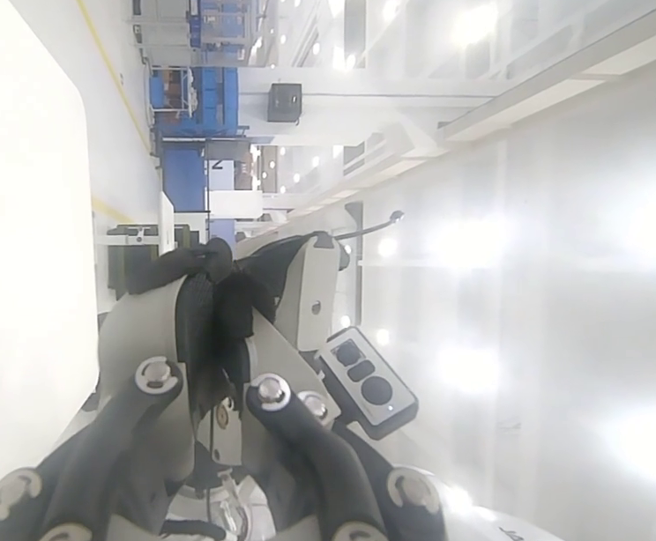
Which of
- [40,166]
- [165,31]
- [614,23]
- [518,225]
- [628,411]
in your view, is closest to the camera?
[40,166]

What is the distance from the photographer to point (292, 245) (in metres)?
0.195

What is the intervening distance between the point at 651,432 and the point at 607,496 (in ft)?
2.177

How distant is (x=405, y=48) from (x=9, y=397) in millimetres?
5972

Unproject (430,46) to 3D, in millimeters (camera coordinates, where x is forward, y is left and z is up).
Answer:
(5140, -1045, 2547)

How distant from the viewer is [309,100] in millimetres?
5064

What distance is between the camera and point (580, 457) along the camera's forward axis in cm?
346.8

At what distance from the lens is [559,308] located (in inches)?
145.59

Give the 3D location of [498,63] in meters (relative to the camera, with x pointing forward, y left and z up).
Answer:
(4.480, -1.507, 1.962)

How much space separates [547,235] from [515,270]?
0.398 meters

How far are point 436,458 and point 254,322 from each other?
554.0 centimetres

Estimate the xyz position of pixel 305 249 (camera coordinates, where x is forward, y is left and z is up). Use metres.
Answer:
(0.195, 0.013, 0.009)

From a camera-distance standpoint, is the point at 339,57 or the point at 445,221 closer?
the point at 445,221

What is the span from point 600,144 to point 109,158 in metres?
3.801

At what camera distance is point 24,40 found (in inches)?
16.04

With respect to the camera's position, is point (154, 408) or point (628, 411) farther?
point (628, 411)

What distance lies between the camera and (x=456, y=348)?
4.742 meters

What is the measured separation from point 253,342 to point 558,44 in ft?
14.915

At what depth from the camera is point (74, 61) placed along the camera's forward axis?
2.365 m

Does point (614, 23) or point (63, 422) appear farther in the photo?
point (614, 23)

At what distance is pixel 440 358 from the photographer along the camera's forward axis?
4.983 m

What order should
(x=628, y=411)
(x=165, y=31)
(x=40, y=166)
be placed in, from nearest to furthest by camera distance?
(x=40, y=166)
(x=628, y=411)
(x=165, y=31)

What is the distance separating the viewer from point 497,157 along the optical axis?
4.535m
